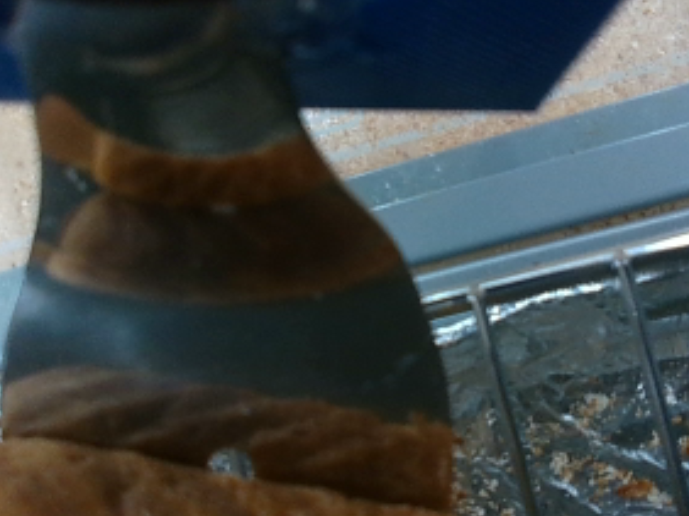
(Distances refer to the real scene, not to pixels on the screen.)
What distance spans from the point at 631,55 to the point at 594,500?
128 millimetres

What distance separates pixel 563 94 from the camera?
0.22m

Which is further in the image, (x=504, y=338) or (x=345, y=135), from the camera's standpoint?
(x=345, y=135)

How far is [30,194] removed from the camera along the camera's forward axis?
0.25 meters

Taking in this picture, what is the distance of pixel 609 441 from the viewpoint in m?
0.15

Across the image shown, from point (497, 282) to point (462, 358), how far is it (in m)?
0.02

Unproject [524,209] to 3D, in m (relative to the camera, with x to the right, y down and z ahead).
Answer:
(0.037, -0.010, 0.153)

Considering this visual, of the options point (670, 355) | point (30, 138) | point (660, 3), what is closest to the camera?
point (670, 355)

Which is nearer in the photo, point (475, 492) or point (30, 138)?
point (475, 492)

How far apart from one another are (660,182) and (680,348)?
0.109 feet

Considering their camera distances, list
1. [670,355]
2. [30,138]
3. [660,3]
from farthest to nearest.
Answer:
[30,138] > [660,3] > [670,355]

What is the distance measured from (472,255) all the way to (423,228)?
12 millimetres

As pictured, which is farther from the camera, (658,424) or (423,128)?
(423,128)

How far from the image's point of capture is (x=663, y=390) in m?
0.15

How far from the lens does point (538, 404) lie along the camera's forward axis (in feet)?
0.51

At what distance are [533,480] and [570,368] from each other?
0.03m

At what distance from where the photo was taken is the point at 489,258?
15.2 cm

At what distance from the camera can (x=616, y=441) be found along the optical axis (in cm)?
15.4

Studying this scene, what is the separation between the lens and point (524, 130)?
0.16 m

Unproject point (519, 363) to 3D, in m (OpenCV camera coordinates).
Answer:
(0.036, 0.022, 0.152)

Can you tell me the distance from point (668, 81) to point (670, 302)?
0.318 feet

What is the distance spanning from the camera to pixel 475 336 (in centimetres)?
15.3

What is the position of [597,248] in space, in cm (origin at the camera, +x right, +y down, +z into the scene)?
(4.8, -0.2, 14.1)
